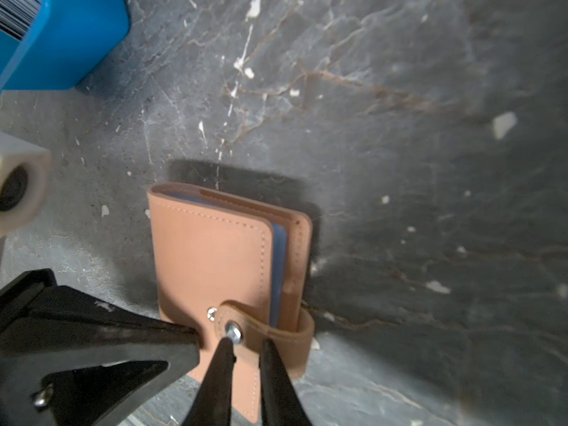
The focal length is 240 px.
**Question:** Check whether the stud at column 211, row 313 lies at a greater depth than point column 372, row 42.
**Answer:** Yes.

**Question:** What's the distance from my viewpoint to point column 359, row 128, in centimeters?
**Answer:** 8.5 centimeters.

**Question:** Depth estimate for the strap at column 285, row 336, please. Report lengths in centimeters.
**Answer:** 9.2 centimeters.

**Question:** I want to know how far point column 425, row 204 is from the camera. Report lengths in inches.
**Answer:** 3.3 inches.

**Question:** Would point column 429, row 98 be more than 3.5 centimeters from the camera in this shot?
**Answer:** Yes.

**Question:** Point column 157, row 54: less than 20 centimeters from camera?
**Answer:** Yes.

